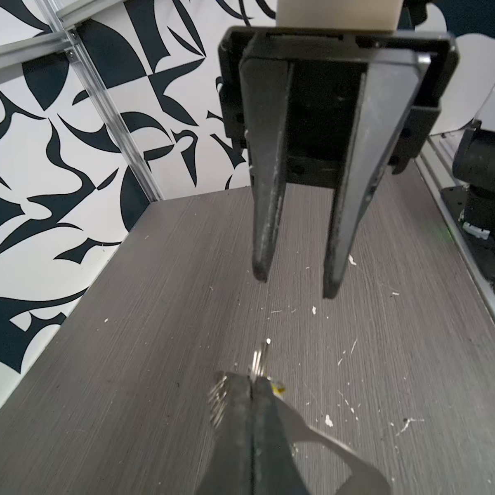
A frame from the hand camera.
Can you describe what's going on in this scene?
Two robot grippers face each other over a grey-brown wood-grain table, one hanging from the top and the other reaching in from the bottom with its fingers closed near a shiny metal utensil. Small white scraps are scattered over the tabletop. Behind it are panels with a bold dark and white abstract pattern, held in a metal frame.
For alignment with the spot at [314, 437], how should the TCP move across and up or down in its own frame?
7.2 cm to the right, then 22.2 cm down
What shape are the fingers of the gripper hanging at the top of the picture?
They are long and straight, tapering to narrow tips.
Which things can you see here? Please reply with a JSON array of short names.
["hanging gripper with two fingers", "closed gripper fingers at the bottom edge", "metal fork-like utensil", "wood-grain tabletop", "patterned wall panels", "metal frame rails", "black equipment at the right edge", "small white scraps"]
